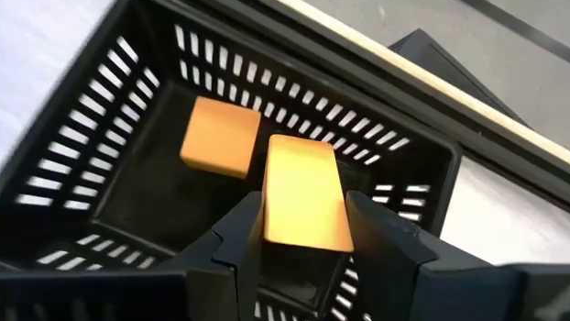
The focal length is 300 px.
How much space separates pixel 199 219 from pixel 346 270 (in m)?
0.08

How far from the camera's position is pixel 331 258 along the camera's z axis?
6.23 inches

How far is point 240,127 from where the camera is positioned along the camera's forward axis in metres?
0.13

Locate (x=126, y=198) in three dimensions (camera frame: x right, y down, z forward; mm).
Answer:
(-78, 19, 146)

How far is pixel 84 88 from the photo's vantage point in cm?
10.3

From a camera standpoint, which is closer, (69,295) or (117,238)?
(69,295)

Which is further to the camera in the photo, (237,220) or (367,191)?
(367,191)

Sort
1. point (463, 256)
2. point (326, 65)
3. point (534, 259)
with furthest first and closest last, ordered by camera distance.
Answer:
point (534, 259), point (326, 65), point (463, 256)

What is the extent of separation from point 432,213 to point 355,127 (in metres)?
0.05

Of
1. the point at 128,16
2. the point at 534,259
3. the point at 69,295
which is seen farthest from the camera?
the point at 534,259

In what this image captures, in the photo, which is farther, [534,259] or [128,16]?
[534,259]

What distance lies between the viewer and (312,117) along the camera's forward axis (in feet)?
0.46

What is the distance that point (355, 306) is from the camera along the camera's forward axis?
14.1cm

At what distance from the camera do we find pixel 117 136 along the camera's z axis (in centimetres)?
14.4

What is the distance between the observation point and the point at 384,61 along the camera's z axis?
16.1 centimetres

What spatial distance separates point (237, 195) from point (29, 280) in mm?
122

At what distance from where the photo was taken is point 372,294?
0.08 meters

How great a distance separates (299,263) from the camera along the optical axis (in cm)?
15.5

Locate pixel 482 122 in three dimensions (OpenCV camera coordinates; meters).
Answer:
(0.115, -0.022, 0.172)

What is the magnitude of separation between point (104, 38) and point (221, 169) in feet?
0.21

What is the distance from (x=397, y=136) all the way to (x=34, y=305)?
127mm

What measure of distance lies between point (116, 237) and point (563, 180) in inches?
9.81

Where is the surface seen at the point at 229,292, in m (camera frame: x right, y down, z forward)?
(-0.010, 0.024, 0.055)
